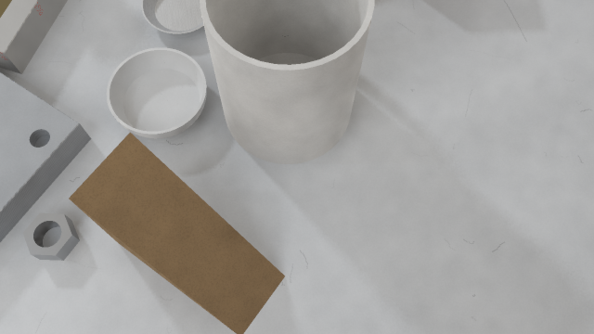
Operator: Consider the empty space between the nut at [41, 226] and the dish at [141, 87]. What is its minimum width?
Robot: 6.5 cm
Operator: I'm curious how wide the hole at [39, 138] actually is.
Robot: 1.3 cm
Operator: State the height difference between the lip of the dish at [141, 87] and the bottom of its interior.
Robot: 1.6 cm
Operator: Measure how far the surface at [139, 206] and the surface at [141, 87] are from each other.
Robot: 12.6 cm
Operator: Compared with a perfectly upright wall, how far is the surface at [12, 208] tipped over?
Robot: 0 deg
